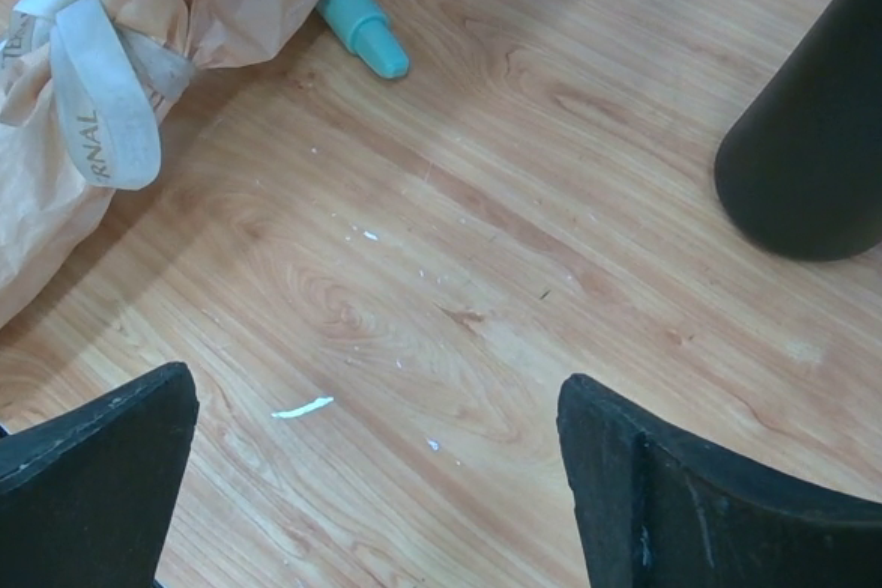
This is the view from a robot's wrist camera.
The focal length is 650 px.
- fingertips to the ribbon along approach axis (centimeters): 20
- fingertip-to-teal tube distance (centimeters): 33
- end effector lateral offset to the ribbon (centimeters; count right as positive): -13
